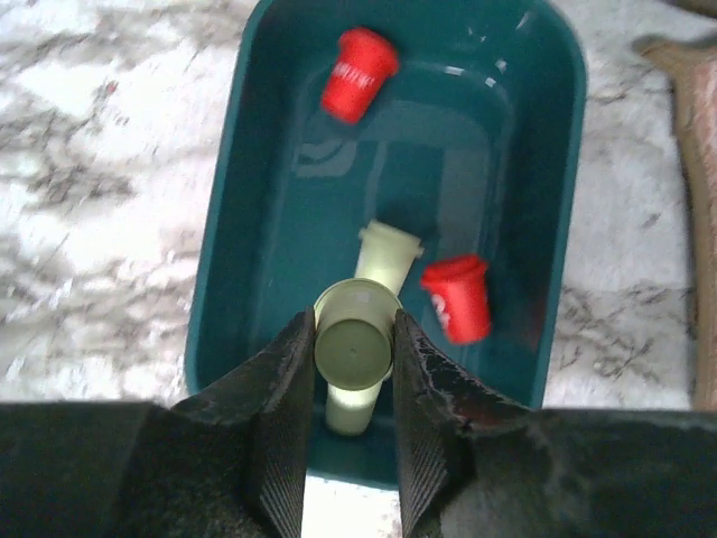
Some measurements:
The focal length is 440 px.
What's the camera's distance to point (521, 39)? 225 mm
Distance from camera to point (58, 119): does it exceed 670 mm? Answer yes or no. No
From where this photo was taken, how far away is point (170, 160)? 272 mm
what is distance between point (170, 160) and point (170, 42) 77 mm
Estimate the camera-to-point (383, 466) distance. 209 mm
